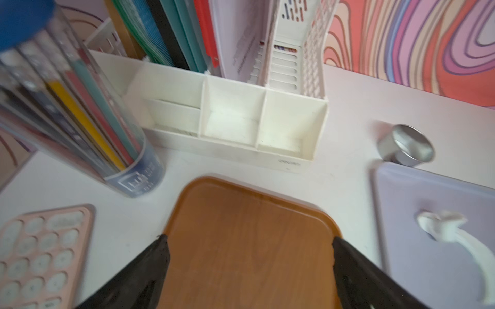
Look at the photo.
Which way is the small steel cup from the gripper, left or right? Right
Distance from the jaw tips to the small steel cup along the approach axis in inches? 7.9 inches
